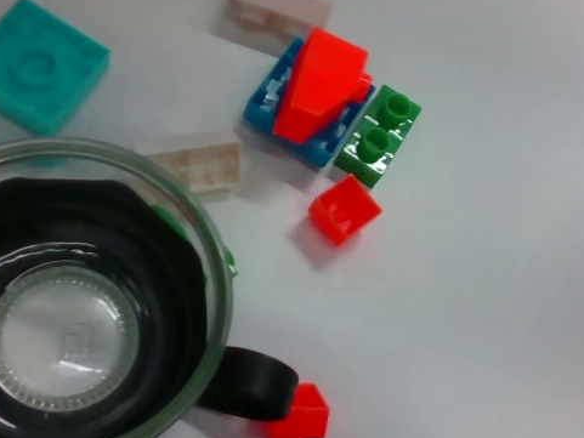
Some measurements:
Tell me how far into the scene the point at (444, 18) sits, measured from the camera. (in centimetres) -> 27.9 cm
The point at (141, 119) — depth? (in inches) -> 9.1 in
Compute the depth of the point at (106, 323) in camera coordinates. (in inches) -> 7.9 in
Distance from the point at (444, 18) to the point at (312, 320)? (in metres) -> 0.129 m
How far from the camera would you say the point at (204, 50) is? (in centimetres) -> 24.6 cm
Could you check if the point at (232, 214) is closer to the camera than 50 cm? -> yes
